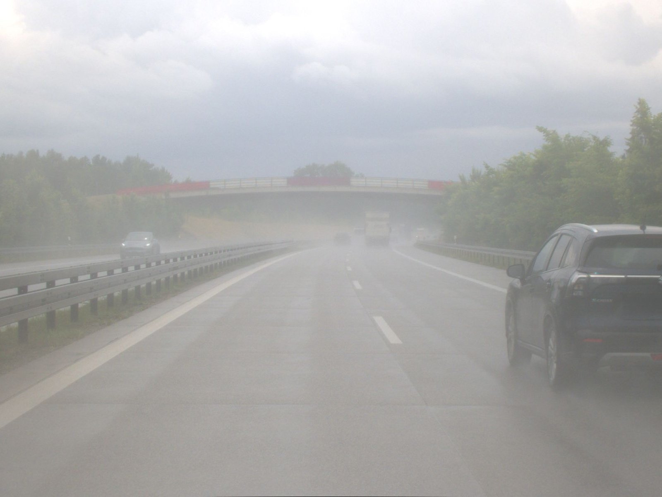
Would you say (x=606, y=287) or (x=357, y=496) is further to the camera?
(x=606, y=287)

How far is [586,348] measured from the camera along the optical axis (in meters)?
11.1

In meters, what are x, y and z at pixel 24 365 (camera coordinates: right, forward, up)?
(-3.47, 15.99, -1.31)

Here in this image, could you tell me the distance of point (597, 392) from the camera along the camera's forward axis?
1101 cm

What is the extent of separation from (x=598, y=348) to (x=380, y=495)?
138 inches

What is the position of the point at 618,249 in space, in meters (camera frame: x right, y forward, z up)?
(2.24, 11.07, 0.00)

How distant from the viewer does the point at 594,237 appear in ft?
36.8

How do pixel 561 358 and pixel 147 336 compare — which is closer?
pixel 561 358

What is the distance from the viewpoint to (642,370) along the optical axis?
10985mm

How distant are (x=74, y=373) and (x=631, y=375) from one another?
20.7ft

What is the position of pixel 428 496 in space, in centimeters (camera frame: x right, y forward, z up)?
(55, 797, -138)

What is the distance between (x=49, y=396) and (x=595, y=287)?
196 inches

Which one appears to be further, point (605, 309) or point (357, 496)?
point (605, 309)

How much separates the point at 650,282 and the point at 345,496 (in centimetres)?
399

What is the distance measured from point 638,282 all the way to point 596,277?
1.09 ft

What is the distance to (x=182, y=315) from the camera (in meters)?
24.7

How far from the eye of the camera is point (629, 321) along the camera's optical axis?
11096mm

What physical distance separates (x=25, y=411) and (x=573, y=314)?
454 centimetres

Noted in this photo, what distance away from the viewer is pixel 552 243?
1115cm

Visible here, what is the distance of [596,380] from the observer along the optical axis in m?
11.1

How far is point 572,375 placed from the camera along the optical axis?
37.0 feet

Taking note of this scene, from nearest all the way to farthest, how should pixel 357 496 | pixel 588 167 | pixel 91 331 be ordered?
pixel 357 496 → pixel 91 331 → pixel 588 167

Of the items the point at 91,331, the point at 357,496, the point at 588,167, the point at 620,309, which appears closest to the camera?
the point at 357,496
